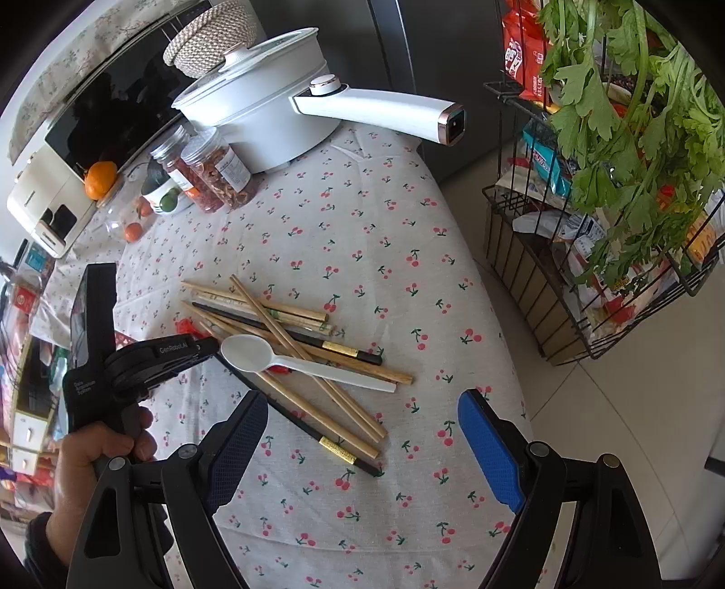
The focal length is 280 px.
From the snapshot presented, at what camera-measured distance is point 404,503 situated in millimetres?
171

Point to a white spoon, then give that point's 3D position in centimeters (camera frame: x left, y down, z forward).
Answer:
[253,351], at (10.1, 2.9, 24.1)

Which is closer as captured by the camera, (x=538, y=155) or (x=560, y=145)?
(x=560, y=145)

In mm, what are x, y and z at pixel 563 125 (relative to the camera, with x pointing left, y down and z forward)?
(-89, -87, 78)

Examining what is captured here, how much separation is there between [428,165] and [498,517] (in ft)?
2.162

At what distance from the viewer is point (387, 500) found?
0.175 metres

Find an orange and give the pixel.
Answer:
[100, 178]

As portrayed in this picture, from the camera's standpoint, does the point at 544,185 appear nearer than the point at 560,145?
No

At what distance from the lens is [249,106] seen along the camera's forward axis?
24.4 centimetres

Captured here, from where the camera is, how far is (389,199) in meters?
0.286

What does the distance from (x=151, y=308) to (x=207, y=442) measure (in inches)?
14.59

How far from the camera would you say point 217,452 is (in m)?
0.070

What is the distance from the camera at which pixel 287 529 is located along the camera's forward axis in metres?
0.179

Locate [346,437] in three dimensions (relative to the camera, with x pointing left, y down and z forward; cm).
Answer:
(1.4, 9.1, 20.2)

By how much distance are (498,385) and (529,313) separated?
0.308 metres

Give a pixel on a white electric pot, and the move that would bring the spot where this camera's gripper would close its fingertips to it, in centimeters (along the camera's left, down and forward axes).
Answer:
(262, 113), offset (12.8, -29.2, 13.0)

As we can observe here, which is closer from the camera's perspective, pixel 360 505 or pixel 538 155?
pixel 360 505

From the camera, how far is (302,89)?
25.6 cm

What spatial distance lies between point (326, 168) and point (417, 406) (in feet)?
1.028

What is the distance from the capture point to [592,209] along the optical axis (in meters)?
0.110

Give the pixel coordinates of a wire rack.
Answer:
(588, 253)
